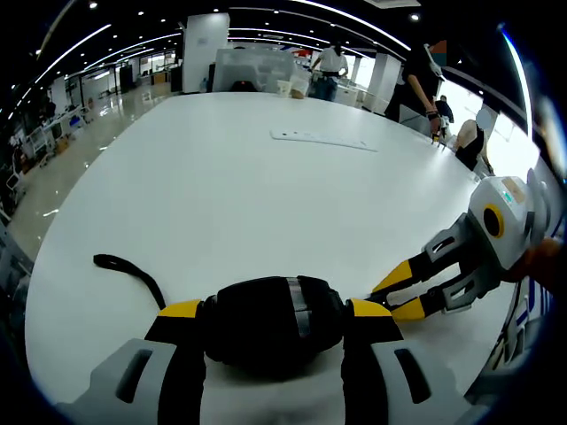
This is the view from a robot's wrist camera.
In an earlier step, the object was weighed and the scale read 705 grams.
Q1. Could you figure out which of pixel (x=415, y=329) and pixel (x=337, y=157) is farther away?
A1. Pixel (x=337, y=157)

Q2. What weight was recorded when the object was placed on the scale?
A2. The recorded weight was 705 grams.

Q3. Less than 50 millimetres from the camera: is that where the spot at (x=275, y=319) is? Reply YES or NO.
A3. NO

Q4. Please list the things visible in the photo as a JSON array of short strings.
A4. ["white table", "gripper fingers with yellow tips", "second gripper", "black object with a grey band", "black strap", "flat white strip", "people", "ceiling lights"]

Q5. Pixel (x=367, y=215) — depth? I need it in millimetres. A rough figure will do. Write numbers in words.
A5. Two hundred fifty-nine millimetres

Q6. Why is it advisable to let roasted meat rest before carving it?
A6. Resting allows the juices to redistribute, so that the meat remains moist when it is carved.

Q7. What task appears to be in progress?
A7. Handling a black object with two grippers.

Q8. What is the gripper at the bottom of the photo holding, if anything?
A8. A black object with a grey band.

